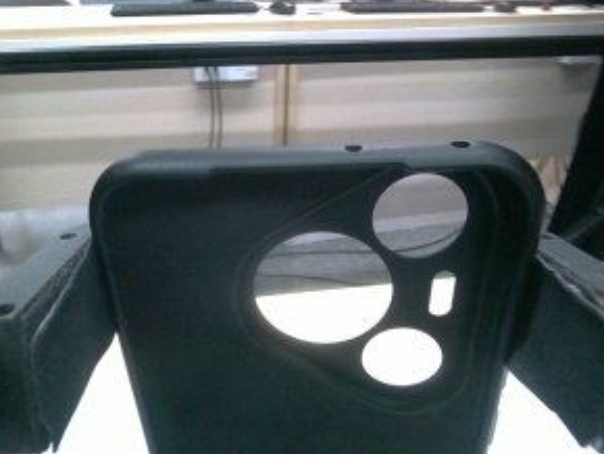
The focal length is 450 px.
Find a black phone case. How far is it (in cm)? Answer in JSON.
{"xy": [255, 398], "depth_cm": 9.3}
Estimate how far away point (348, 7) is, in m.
1.400
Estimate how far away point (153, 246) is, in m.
0.082
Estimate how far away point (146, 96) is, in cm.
123.7
